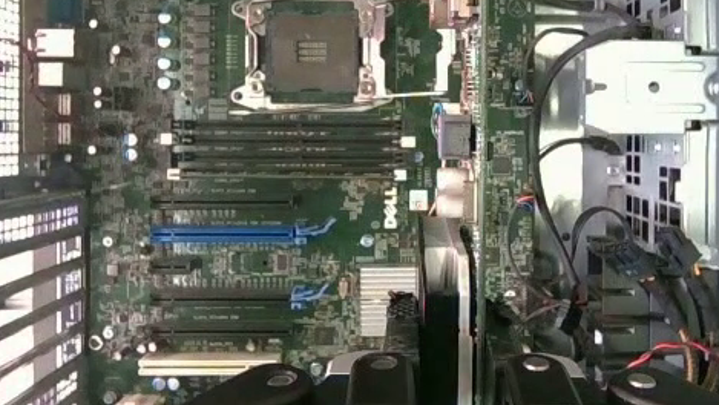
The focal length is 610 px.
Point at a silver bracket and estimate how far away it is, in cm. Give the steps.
Location: (649, 88)
Edges: (665, 42), (665, 132)
Apparent size = 132 - 42 = 90 px
Physical size ≈ 4.7 cm
Distance from the camera = focal length * physical size / apparent size = 610 * 4.7 / 90 = 31.9 cm
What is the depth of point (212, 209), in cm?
38.3
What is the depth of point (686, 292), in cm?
31.1
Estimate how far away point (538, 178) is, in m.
0.39
